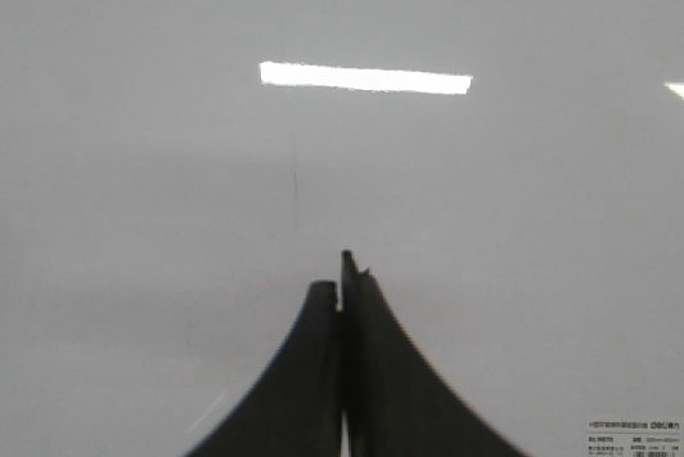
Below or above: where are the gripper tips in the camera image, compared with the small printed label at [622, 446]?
above
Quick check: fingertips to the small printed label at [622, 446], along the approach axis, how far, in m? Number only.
0.162
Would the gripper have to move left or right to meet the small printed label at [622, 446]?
right
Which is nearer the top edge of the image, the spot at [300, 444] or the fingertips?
the fingertips
